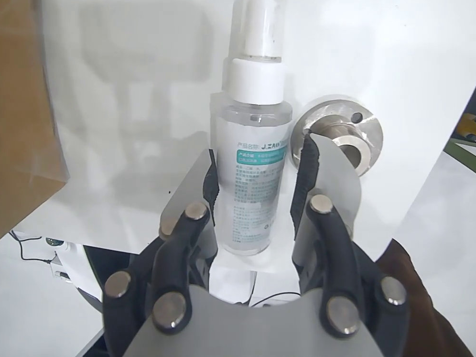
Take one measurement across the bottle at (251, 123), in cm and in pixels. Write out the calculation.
Physical span: about 3.6 cm
Edge pixels: (216, 119), (289, 128)
Span in pixels = sqrt((289 - 216)^2 + (128 - 119)^2) = 74 px
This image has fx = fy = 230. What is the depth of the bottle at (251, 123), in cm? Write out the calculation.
Depth = focal length * physical span / span in pixels = 230 * 3.6 / 74 = 11.2 cm
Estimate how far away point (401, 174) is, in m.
0.154
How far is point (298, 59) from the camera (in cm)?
12.3
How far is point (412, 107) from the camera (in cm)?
13.2
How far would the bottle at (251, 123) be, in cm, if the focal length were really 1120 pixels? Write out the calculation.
Depth = focal length * physical span / span in pixels = 1120 * 3.6 / 74 = 54.5 cm
